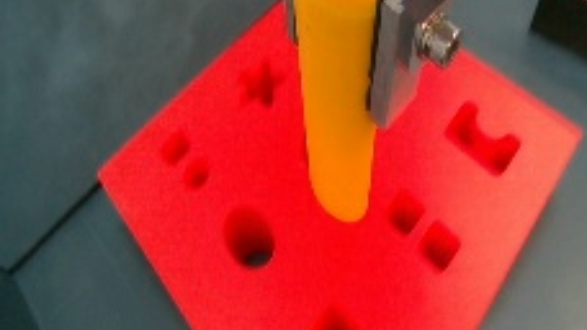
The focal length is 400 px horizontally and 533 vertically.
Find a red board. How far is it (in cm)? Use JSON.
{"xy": [292, 302], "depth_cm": 22.3}
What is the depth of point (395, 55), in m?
0.112
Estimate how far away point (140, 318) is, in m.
0.278
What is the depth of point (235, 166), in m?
0.269
